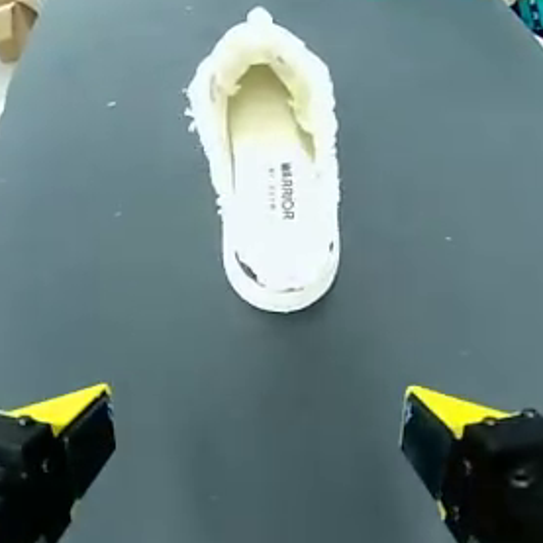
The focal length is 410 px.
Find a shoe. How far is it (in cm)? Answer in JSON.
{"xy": [261, 93], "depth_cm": 30.3}
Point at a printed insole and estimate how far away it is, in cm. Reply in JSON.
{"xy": [275, 224], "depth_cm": 27.6}
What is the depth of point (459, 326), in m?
0.258
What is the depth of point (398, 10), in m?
0.438
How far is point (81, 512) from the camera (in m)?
0.211
